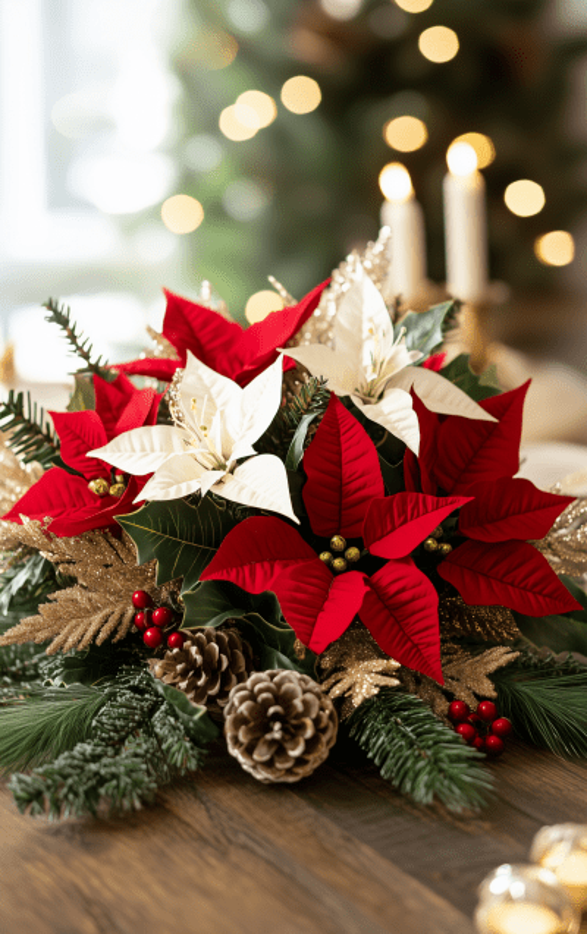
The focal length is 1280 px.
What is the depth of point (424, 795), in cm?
74.8
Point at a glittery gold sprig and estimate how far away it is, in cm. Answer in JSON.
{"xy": [357, 669], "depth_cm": 80.8}
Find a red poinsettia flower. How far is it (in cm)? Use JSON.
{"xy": [348, 519], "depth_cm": 84.8}
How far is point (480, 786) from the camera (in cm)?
77.0
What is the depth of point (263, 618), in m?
0.845
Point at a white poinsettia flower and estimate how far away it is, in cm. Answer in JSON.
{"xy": [380, 367], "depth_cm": 89.3}
